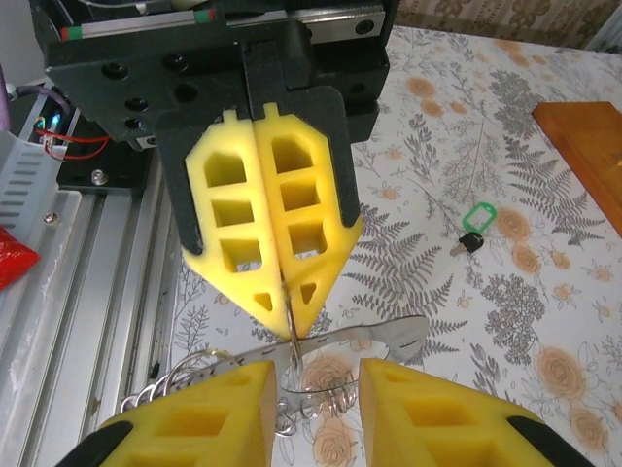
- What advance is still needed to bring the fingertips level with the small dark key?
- 25.2 cm.
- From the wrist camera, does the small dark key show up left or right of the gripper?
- Right.
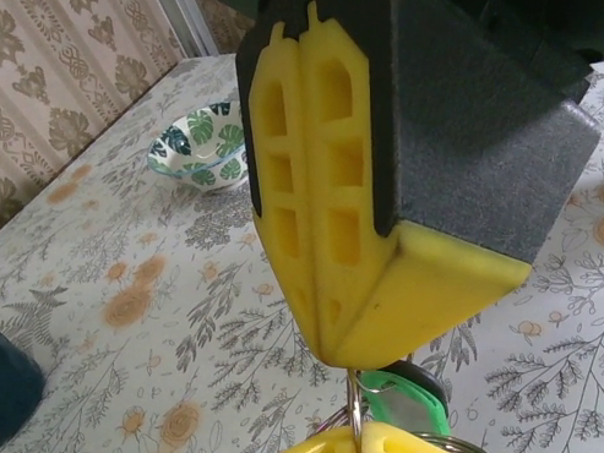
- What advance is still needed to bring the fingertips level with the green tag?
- 1.8 cm.
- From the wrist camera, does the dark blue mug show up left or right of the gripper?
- Left.
